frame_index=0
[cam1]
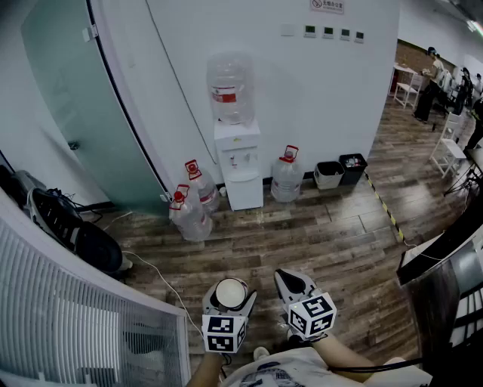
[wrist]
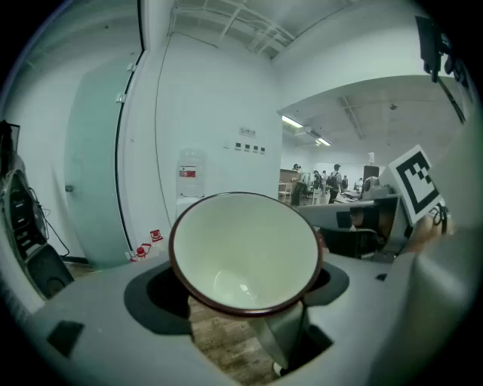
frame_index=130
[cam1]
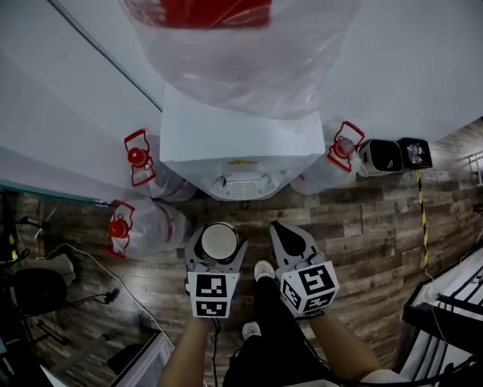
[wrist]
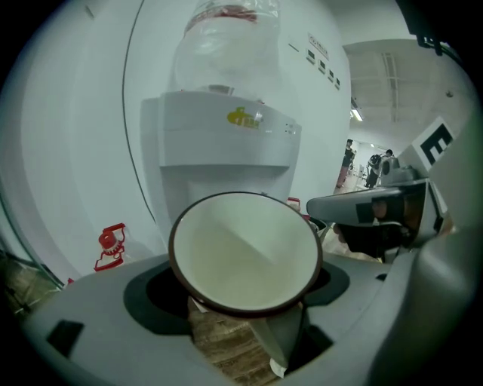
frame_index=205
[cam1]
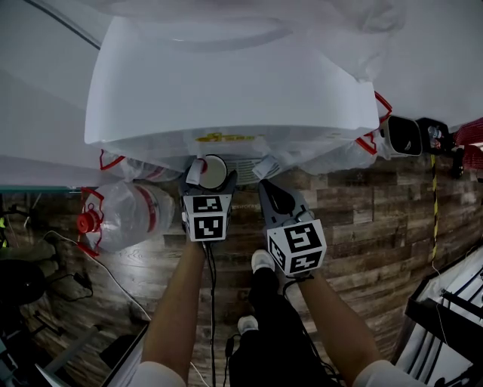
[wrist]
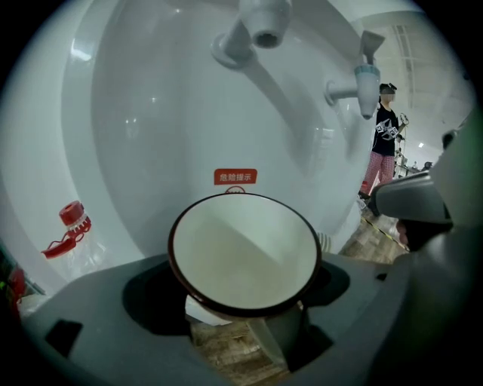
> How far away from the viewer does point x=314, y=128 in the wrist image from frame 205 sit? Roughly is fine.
Around 0.09 m
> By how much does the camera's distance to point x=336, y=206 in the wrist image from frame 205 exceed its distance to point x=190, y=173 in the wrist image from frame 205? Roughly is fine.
Around 0.07 m
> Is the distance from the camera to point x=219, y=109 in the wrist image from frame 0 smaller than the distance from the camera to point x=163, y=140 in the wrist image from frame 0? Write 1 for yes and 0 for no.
0
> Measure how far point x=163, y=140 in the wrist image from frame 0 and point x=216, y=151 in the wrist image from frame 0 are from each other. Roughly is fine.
Around 0.58 m
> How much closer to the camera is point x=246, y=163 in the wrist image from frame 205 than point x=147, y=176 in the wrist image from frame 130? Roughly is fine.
0.05 m
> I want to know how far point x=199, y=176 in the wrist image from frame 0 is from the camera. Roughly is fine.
Around 1.00 m
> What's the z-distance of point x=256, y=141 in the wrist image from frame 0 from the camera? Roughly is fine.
Around 1.53 m
